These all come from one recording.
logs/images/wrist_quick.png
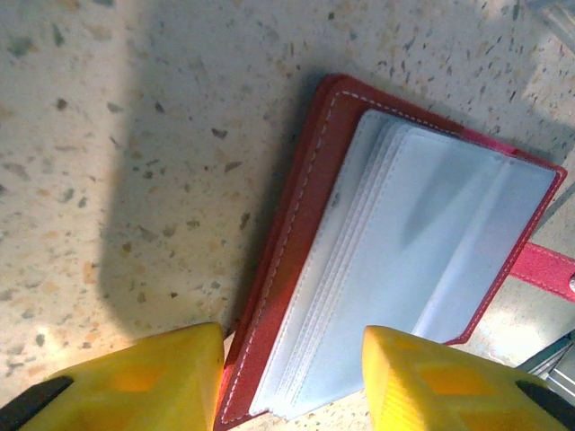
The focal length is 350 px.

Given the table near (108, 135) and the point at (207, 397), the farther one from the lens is the point at (207, 397).
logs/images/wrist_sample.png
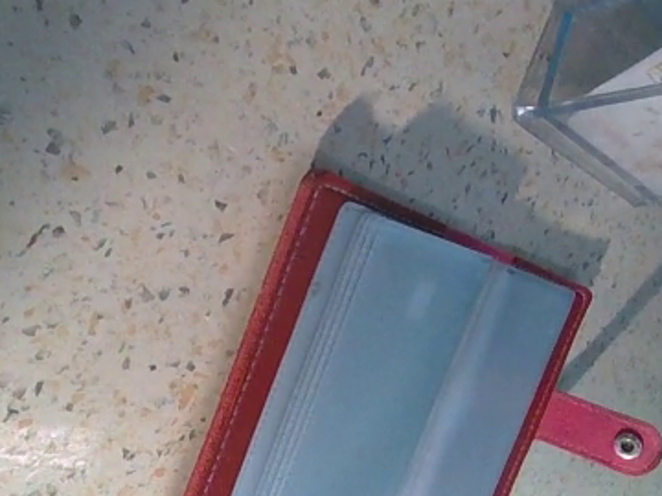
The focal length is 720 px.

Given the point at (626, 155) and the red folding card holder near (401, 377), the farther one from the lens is the point at (626, 155).
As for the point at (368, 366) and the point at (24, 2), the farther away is the point at (368, 366).
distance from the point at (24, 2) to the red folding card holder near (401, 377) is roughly 13.0 centimetres
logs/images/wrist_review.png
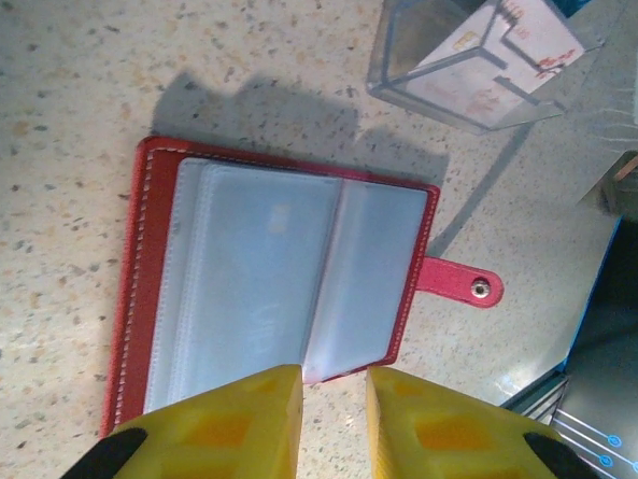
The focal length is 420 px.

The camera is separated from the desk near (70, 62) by 10.3 centimetres.
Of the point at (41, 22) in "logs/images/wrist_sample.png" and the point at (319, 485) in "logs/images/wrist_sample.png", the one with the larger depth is the point at (319, 485) in "logs/images/wrist_sample.png".
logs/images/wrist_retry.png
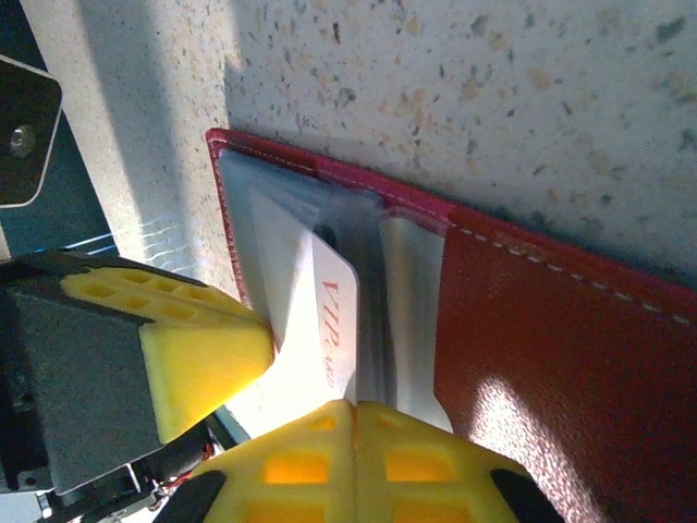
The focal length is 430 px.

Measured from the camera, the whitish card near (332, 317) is 9.5 centimetres away.
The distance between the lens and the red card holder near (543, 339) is 6.3 centimetres.
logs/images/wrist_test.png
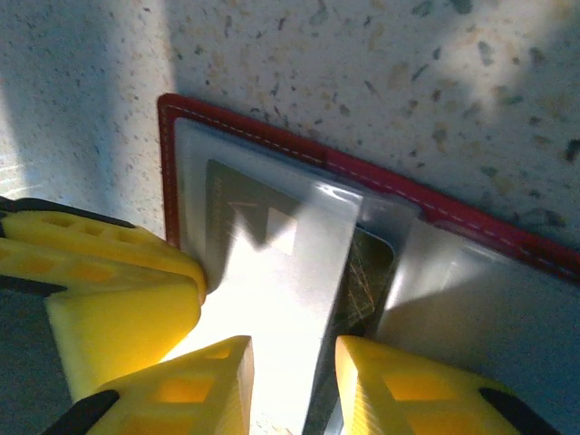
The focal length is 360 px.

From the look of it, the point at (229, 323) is 12.0 centimetres from the camera.
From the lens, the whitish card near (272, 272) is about 9.6 centimetres away.
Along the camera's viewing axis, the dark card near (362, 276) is 7.8 centimetres out.
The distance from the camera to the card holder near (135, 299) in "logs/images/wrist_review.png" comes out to 12.6 centimetres.
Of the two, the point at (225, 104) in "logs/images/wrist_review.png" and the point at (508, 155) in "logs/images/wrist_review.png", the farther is the point at (508, 155) in "logs/images/wrist_review.png".
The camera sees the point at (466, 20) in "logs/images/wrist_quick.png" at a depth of 8.9 centimetres.
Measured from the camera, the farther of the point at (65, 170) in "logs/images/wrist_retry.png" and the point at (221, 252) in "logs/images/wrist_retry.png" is the point at (65, 170) in "logs/images/wrist_retry.png".
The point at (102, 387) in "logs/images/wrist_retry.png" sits 11.3 centimetres from the camera.
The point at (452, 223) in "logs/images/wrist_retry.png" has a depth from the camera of 7.1 centimetres.
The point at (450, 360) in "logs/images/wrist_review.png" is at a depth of 32.1 centimetres.
